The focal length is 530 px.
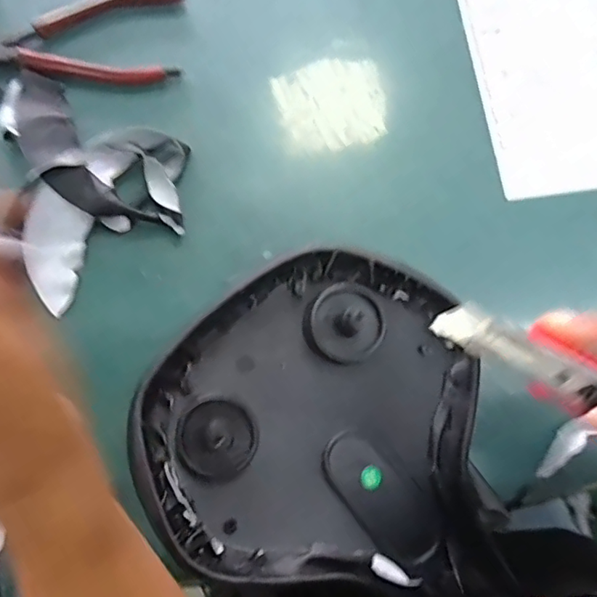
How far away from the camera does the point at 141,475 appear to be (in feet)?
0.818

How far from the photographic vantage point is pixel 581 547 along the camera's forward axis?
424 millimetres

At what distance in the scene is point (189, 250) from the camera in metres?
0.336

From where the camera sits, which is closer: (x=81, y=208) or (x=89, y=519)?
(x=89, y=519)

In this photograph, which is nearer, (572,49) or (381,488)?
(381,488)

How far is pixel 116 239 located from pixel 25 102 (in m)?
0.111

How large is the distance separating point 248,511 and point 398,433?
8.8 centimetres

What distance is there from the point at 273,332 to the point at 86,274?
12.8 centimetres

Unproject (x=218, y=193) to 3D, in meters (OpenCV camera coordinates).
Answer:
(-0.054, -0.069, 0.350)

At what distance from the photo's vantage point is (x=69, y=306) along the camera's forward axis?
0.317 m

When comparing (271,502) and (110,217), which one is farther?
(110,217)

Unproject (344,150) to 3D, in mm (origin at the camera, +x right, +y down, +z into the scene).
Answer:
(31, -101, 374)

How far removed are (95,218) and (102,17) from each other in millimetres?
150

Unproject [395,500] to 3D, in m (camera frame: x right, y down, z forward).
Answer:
(0.050, 0.105, 0.282)

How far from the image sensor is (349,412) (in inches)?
11.35

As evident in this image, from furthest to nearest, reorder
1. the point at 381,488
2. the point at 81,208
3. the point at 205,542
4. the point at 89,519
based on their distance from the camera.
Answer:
the point at 81,208 → the point at 381,488 → the point at 205,542 → the point at 89,519

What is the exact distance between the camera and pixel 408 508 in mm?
284

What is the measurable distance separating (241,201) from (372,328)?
129 millimetres

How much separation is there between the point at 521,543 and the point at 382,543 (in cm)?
21.9

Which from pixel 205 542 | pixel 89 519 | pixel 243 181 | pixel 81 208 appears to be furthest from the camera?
pixel 243 181

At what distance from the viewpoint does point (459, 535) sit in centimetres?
28.7

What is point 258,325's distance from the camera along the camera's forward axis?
0.962 ft

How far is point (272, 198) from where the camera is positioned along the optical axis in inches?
14.19
